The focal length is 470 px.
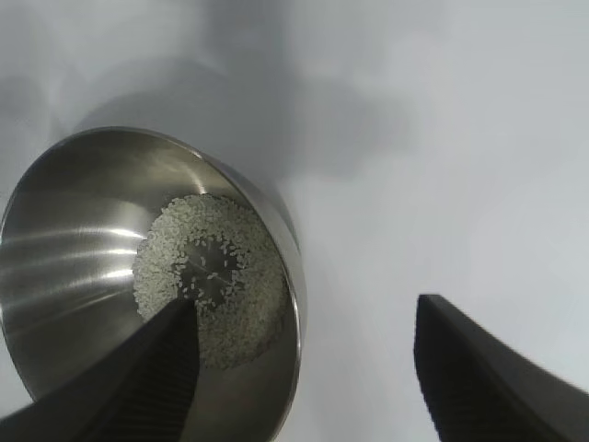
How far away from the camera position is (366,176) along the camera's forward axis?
0.302 meters

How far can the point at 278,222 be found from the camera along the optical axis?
0.268 meters

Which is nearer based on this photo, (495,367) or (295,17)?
(495,367)

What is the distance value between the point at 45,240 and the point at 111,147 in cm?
8.0

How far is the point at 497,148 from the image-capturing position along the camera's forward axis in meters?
0.280

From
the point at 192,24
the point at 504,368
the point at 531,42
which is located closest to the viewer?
the point at 504,368

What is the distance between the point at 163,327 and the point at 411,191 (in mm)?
222

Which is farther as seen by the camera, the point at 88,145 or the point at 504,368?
the point at 88,145

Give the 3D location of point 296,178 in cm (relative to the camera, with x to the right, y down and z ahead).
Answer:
(-0.1, -2.2, 31.6)

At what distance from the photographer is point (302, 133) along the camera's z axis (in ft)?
1.026

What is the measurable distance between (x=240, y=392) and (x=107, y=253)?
5.29 inches

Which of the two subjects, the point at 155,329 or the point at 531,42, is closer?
the point at 155,329

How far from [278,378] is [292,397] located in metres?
0.063

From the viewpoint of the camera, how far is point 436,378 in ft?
0.347

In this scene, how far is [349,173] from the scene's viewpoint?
0.305 meters

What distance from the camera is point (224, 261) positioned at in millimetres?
333

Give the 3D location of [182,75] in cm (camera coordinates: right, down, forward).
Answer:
(-8.1, -9.6, 33.5)

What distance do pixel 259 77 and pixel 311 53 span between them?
39mm

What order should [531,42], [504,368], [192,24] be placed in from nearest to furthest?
[504,368]
[531,42]
[192,24]

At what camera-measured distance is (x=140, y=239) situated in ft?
1.131

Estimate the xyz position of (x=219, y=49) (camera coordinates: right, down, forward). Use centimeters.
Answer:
(-5.4, -11.1, 32.6)

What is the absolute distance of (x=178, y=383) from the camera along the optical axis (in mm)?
104

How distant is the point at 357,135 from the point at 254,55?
89 mm
